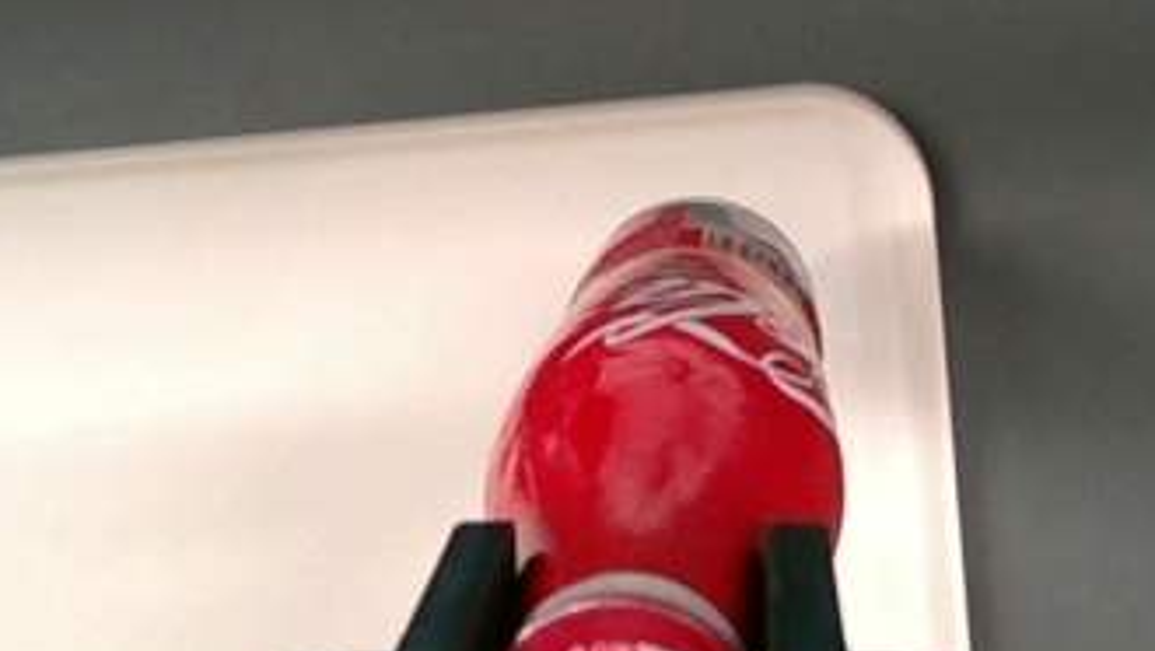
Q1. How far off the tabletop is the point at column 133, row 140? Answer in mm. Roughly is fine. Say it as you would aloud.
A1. zero millimetres

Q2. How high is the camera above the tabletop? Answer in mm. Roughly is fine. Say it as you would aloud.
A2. three hundred eighty-one millimetres

